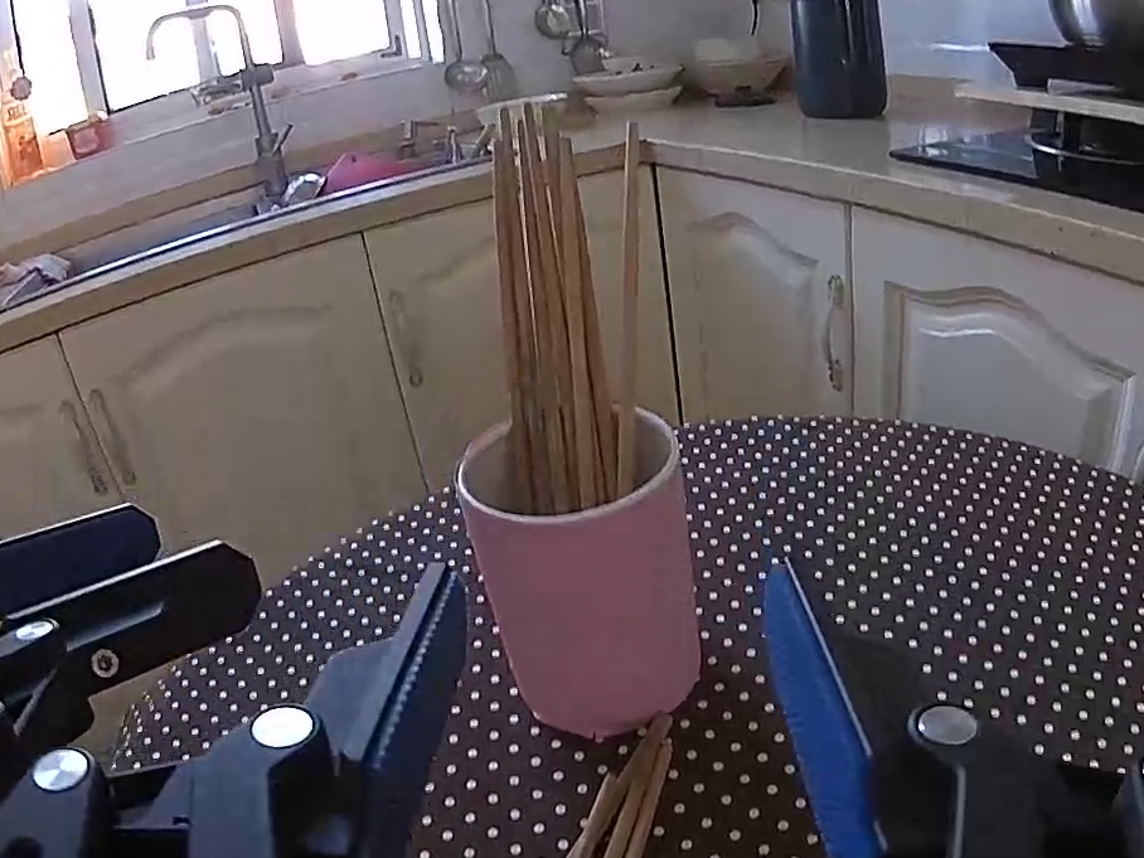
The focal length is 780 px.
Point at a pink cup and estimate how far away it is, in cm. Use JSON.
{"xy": [594, 592], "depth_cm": 25.3}
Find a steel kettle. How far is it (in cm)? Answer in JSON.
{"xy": [838, 34], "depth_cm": 102.7}
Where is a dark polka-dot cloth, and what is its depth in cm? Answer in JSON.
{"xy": [1062, 604], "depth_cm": 30.2}
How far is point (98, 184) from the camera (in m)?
1.194
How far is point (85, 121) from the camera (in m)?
1.173
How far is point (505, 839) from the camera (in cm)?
24.4
